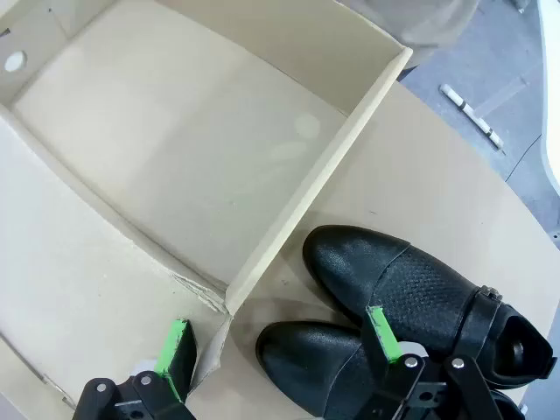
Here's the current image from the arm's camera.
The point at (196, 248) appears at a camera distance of 10.3in.
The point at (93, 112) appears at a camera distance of 10.5in.
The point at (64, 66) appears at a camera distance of 10.6in.
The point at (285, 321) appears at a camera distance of 9.5in.
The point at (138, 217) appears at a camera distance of 10.1in.
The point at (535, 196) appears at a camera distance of 56.2in.
